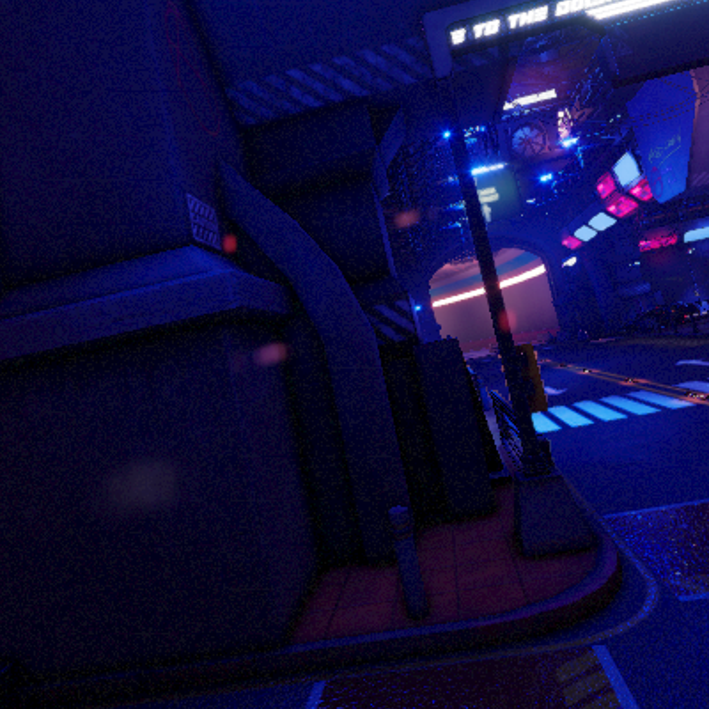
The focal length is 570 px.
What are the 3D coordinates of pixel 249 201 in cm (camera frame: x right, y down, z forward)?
(-157, -230, 812)

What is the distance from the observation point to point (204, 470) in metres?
6.38

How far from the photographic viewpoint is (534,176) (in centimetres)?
5559

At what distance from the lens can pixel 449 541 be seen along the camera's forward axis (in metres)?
8.30

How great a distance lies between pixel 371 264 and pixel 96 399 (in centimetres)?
530

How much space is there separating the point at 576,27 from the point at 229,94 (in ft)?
63.5

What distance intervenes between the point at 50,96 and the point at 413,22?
565cm

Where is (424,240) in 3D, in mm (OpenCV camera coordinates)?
(6033, -10211, 48479)

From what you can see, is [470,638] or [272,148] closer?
[470,638]

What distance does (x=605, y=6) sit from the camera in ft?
23.3

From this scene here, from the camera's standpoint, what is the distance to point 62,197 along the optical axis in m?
7.00

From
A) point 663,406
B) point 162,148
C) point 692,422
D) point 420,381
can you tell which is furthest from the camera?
point 663,406

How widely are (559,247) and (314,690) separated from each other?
55.7 metres

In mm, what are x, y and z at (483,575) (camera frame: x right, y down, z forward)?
(1474, 2475, 6998)

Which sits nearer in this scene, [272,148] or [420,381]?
[420,381]

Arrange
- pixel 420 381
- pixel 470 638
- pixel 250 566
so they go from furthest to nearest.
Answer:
pixel 420 381 > pixel 250 566 > pixel 470 638

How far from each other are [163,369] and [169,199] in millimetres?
2116

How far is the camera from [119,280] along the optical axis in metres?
6.62

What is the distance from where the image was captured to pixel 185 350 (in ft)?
20.9

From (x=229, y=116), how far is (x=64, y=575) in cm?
717

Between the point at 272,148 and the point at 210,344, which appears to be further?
the point at 272,148

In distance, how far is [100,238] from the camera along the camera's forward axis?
6945 millimetres

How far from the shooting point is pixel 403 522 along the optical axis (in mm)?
6271
